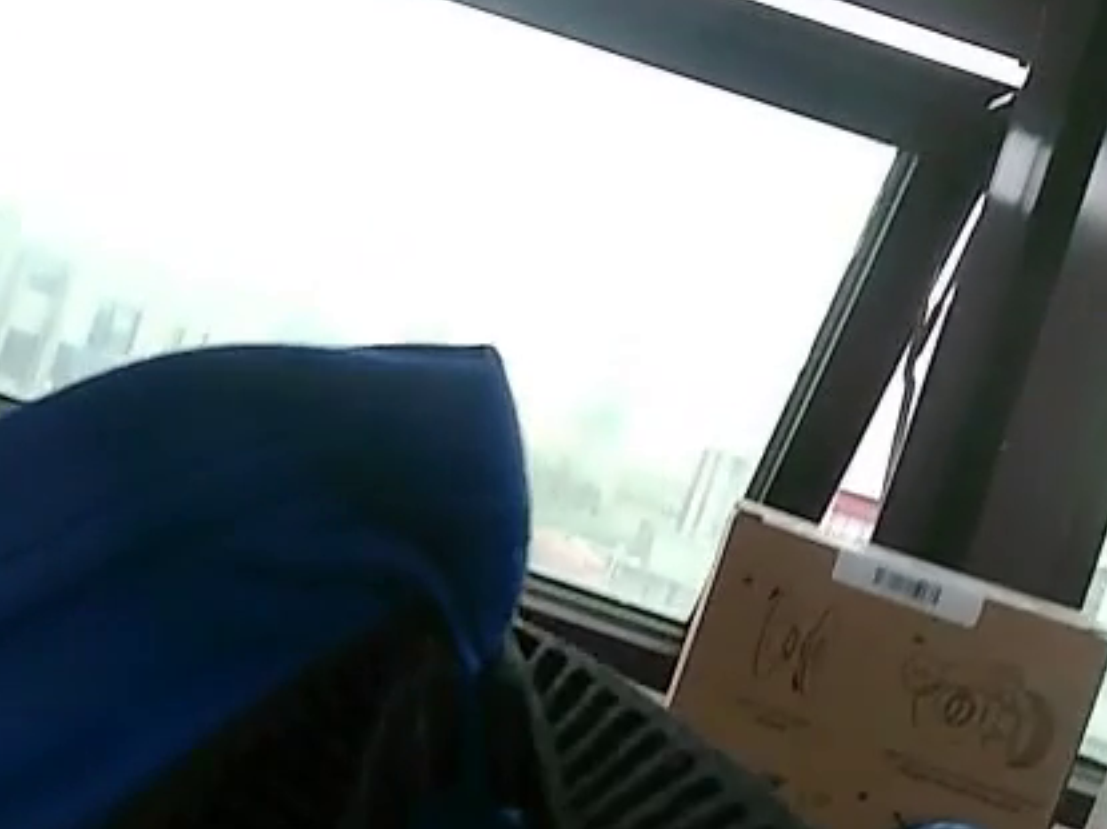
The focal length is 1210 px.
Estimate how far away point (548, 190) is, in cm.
87.2
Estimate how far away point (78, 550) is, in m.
0.132
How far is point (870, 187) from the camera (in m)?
0.839
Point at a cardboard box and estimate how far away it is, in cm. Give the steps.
Location: (902, 691)
Edges: (686, 641), (1068, 768)
Size in the image = sqrt((1068 - 686)**2 + (768 - 641)**2) = 403 px
Real size ~ 18.9 cm
Depth = focal length * real size / size in the image = 1210 * 18.9 / 403 = 56.7 cm
